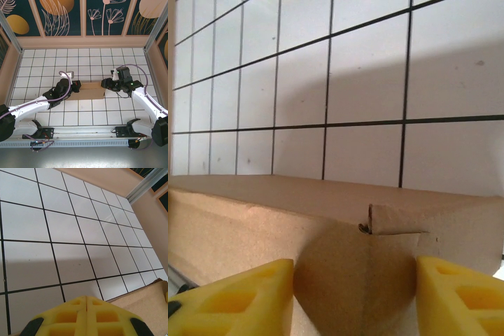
The short slit at (370, 220) or the surface at (345, 11): which one is farther away from the camera?
surface at (345, 11)
Now find how far the cardboard at (264, 217) is from the surface at (301, 79). I need it in inches. Number only.
10.6
what is distance between the surface at (411, 107) and the short slit at (370, 220)
I need it in inches. Number only.
7.3
How far off is the surface at (204, 241) from the surface at (345, 11)? I need it in inches. Number only.
10.4
